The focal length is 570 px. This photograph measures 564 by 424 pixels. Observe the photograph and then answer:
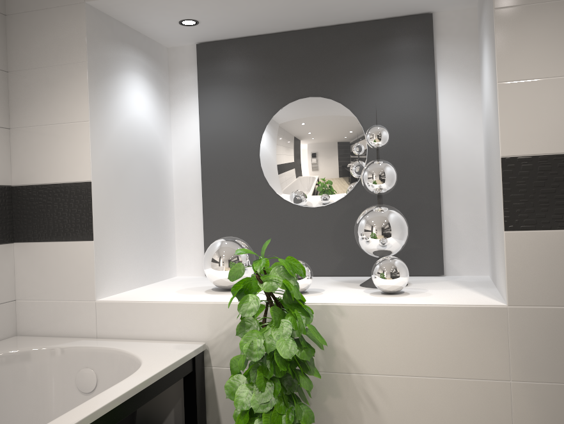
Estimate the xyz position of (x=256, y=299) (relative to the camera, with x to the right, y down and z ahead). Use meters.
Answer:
(-0.09, 0.32, 2.06)

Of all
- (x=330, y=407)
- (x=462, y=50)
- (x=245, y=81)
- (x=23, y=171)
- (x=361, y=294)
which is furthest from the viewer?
(x=245, y=81)

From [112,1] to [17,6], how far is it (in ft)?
1.65

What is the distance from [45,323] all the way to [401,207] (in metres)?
1.89

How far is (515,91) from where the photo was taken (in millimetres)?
2128

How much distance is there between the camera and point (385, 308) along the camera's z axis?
2278 mm

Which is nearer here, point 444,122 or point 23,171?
point 23,171

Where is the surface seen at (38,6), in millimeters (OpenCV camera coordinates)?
(-1178, -990, 2689)

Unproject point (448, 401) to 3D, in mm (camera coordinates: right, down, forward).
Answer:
(643, 731, 2222)

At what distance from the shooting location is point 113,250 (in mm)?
2792

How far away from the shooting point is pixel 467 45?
9.75 ft

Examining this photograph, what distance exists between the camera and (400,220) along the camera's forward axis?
2694mm

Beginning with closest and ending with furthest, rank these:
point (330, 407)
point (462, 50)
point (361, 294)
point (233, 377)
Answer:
point (233, 377) < point (330, 407) < point (361, 294) < point (462, 50)

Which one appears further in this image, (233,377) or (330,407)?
(330,407)

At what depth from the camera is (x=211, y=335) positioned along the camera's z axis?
2.48 meters

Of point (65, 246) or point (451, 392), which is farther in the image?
point (65, 246)

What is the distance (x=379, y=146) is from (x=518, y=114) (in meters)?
0.74

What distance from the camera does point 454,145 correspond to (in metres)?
3.00

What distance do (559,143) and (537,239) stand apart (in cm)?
36

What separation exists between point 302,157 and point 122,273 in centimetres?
114

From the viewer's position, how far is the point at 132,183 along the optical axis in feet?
9.78

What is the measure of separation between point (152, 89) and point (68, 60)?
0.64m

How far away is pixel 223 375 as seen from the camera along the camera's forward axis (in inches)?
97.3
